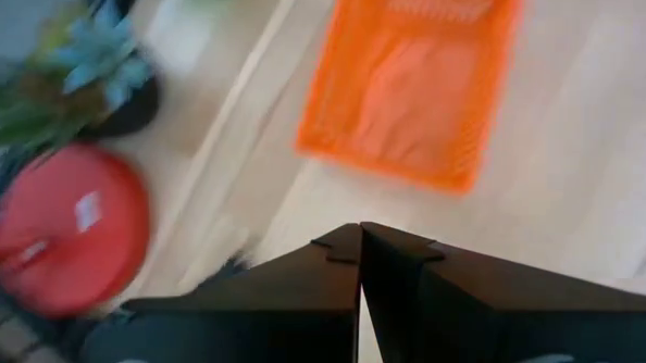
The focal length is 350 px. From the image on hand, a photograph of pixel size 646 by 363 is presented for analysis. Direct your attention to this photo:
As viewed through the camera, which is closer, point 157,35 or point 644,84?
point 644,84

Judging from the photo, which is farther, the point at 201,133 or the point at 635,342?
the point at 201,133

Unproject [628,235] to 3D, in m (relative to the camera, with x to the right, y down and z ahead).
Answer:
(0.201, 0.036, 0.230)

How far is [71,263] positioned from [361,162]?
25.2 cm

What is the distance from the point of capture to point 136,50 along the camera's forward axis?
24.4cm

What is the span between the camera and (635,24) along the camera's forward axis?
0.802ft

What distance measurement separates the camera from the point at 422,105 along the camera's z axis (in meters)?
0.27

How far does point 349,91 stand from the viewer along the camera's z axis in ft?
0.92

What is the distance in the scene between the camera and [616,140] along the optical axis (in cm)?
23.9

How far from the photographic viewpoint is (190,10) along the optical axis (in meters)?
0.32

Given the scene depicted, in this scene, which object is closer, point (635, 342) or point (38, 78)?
point (635, 342)

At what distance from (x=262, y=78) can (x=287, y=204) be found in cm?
11.0

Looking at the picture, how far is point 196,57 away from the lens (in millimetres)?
315

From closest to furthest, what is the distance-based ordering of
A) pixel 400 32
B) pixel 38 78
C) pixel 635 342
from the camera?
pixel 635 342, pixel 38 78, pixel 400 32

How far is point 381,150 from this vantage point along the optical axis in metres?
0.27

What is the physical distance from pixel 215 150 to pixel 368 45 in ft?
0.51

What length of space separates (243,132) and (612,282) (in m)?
0.29

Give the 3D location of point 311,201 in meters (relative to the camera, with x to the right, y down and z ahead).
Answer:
(-0.009, 0.016, 0.278)

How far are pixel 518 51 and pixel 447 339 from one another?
269 millimetres

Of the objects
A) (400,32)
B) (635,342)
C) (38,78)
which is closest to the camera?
(635,342)

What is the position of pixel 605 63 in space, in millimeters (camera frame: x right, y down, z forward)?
(199, -83, 246)

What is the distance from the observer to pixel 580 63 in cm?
24.9
